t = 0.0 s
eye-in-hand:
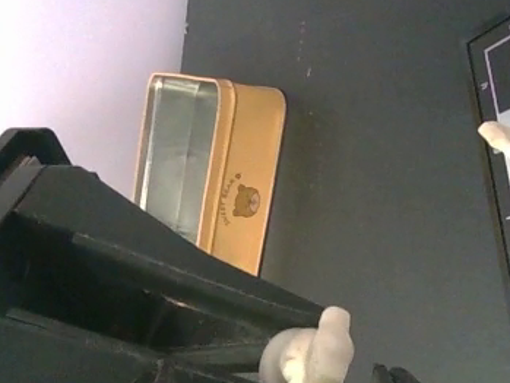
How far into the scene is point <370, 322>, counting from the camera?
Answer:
about 13.5 inches
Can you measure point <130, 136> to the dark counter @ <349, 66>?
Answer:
about 16.1 inches
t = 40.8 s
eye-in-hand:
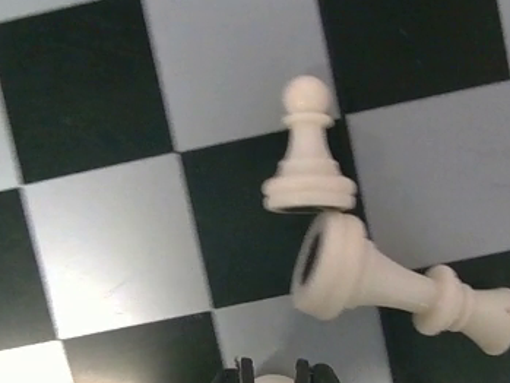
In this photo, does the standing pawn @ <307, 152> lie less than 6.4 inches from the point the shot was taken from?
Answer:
yes
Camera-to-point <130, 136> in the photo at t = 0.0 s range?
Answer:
about 28.6 inches
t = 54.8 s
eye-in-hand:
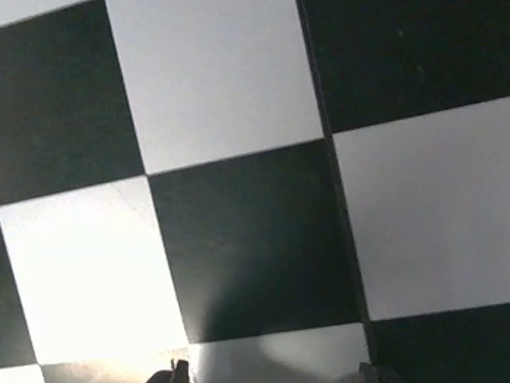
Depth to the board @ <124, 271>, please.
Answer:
about 4.1 inches
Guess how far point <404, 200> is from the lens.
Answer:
about 3.6 inches
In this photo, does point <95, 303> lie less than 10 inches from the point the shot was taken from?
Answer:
yes
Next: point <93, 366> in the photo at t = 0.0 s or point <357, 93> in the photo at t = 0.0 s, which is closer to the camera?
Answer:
point <93, 366> in the photo at t = 0.0 s
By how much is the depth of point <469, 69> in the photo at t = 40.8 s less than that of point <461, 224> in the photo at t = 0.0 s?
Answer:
7.2 inches
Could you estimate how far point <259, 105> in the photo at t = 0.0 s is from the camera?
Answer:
about 17.2 inches
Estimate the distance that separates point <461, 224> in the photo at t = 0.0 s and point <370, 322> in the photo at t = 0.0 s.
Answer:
about 3.5 inches
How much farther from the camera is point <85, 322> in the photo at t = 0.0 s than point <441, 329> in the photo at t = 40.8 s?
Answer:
2.3 inches
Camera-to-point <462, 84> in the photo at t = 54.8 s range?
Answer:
about 3.4 inches
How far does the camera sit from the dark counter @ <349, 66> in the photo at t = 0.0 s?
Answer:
about 15.0 inches
